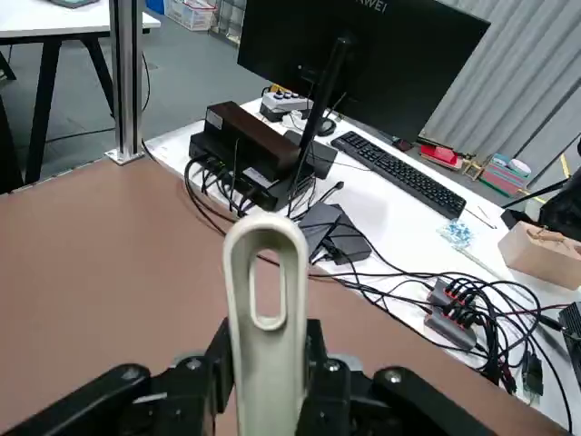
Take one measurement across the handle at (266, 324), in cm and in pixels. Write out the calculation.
Physical size ~ 2.8 cm
Edges: (230, 324), (305, 324)
Size in pixels = 305 - 230 = 75 px
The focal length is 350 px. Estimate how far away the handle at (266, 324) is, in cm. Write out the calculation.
Depth = focal length * physical size / size in pixels = 350 * 2.8 / 75 = 13.1 cm
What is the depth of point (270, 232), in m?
0.12
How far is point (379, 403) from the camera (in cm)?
9.7
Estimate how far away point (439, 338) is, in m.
0.67
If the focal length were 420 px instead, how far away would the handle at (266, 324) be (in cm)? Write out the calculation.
Depth = focal length * physical size / size in pixels = 420 * 2.8 / 75 = 15.7 cm
